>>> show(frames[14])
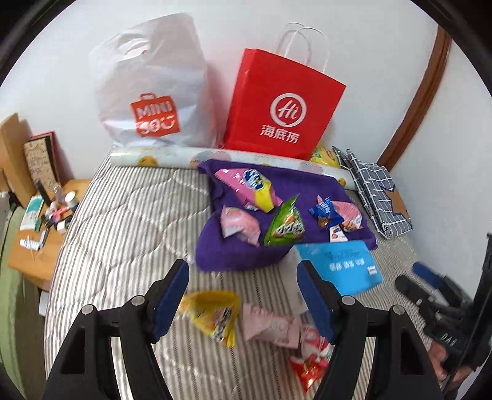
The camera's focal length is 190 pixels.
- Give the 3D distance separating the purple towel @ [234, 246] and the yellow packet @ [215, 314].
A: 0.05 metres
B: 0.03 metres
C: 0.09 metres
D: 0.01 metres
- C
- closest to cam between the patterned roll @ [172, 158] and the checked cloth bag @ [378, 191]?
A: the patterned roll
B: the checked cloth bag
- A
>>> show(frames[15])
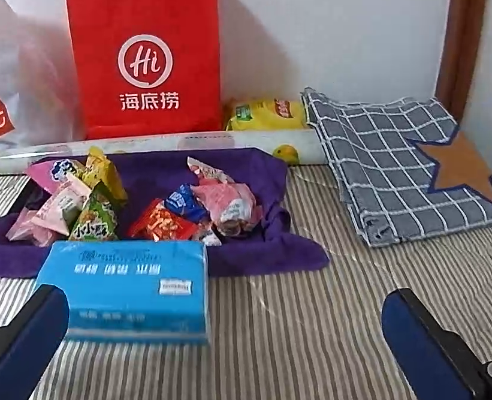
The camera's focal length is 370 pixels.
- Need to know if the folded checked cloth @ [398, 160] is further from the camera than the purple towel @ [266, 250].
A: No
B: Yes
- B
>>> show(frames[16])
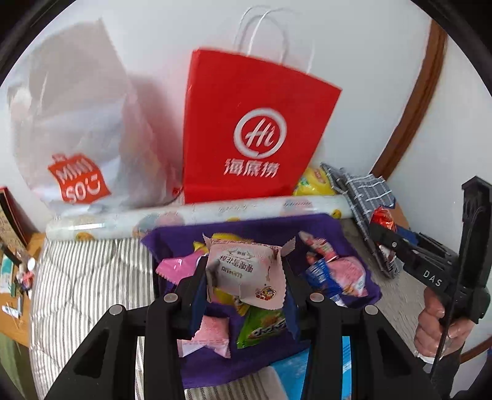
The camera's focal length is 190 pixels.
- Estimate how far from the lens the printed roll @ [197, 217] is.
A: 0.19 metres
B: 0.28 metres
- B
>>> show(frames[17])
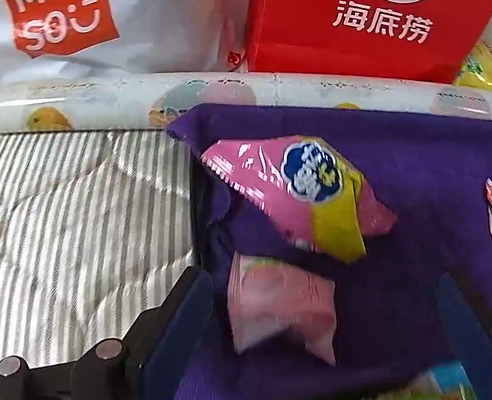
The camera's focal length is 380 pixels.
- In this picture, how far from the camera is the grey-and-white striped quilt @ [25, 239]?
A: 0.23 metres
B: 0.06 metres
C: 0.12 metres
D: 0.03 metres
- A
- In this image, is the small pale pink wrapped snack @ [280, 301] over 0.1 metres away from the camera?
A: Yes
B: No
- A
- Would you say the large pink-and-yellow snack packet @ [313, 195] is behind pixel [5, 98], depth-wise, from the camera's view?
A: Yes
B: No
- B
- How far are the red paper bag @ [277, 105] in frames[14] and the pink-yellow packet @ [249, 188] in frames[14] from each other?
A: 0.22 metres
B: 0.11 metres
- A
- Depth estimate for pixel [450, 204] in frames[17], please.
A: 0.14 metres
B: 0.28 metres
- B
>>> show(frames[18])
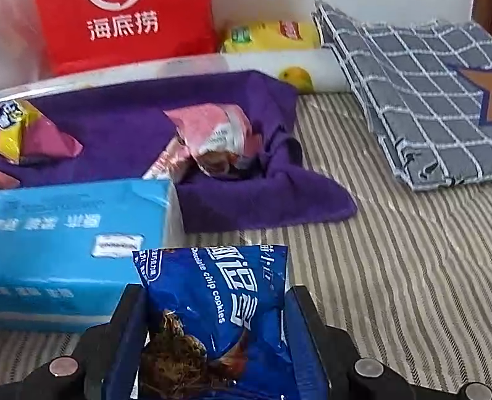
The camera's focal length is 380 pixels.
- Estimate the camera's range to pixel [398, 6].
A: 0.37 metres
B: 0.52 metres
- B
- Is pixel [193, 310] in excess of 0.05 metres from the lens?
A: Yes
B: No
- A
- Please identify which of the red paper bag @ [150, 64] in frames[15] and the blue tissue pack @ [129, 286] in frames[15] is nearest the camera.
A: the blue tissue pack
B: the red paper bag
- A
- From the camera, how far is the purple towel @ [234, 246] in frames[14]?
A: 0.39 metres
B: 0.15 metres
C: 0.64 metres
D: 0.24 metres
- D
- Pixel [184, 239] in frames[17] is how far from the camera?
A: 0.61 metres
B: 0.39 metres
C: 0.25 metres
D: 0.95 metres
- C
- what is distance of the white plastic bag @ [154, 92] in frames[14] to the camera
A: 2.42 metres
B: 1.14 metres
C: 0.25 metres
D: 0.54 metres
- C
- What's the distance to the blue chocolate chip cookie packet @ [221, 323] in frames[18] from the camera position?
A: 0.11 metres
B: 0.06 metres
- A
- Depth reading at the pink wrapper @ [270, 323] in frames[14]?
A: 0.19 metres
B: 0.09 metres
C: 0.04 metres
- A
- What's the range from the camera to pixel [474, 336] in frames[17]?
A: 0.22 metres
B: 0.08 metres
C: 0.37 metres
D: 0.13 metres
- B
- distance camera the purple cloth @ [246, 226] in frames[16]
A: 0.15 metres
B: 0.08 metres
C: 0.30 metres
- C
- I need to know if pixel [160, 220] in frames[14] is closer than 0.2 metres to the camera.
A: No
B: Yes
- A
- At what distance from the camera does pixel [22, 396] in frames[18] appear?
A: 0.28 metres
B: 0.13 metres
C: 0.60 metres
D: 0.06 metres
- D
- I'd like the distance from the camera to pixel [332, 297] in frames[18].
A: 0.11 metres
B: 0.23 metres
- B
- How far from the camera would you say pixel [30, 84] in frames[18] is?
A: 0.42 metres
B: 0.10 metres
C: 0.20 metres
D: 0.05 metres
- A
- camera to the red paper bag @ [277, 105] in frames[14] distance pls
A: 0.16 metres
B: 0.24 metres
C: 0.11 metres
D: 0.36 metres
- D
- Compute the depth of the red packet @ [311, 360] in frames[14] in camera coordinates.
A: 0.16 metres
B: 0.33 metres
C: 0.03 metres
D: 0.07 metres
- A
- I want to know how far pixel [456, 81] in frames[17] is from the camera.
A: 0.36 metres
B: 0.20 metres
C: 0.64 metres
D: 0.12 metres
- A
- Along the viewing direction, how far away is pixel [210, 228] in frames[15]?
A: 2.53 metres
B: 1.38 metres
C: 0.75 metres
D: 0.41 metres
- D
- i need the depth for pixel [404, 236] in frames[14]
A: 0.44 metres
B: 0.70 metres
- A
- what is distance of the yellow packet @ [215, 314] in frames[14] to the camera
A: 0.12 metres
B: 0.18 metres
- B
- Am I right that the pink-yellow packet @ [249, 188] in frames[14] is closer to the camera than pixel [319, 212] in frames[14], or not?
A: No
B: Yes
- B
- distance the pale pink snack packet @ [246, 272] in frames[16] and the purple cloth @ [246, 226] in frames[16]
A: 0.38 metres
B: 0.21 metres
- B
